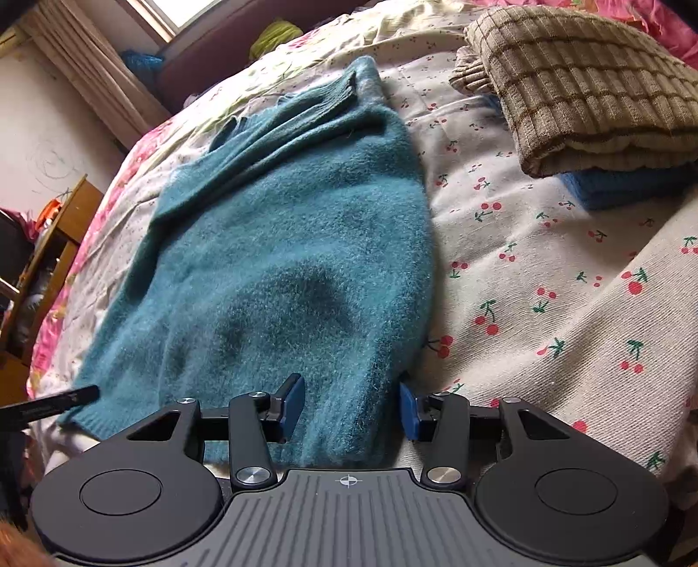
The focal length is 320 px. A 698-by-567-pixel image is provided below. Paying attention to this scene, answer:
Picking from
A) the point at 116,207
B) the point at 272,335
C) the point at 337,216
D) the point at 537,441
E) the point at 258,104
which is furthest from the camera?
the point at 116,207

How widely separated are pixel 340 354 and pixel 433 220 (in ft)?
0.350

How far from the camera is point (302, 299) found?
0.217 meters

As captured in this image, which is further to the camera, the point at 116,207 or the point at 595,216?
the point at 116,207

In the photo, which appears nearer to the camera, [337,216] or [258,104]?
[337,216]

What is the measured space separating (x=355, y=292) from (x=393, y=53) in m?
0.451

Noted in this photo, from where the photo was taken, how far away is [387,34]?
473 mm

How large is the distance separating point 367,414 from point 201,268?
260 millimetres

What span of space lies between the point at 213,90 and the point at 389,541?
1.391 metres

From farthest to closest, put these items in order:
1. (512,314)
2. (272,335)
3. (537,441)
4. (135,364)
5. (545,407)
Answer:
(135,364)
(272,335)
(512,314)
(545,407)
(537,441)

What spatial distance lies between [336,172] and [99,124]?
2712mm

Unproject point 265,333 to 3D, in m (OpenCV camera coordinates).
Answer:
(-0.060, 0.022, 0.225)

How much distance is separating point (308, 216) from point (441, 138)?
0.141 metres

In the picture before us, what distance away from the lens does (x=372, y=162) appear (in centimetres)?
27.8

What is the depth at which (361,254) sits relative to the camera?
0.666 ft

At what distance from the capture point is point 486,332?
0.475 ft

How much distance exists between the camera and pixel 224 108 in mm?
722

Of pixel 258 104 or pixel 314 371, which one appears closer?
pixel 314 371

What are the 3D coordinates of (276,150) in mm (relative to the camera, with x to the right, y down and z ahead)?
(-86, -178, 347)

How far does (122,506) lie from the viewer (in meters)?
0.039

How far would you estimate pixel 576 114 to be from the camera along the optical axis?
0.119 metres

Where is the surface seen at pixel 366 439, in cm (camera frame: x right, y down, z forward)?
(0.7, 5.9, 13.1)

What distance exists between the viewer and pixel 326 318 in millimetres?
206
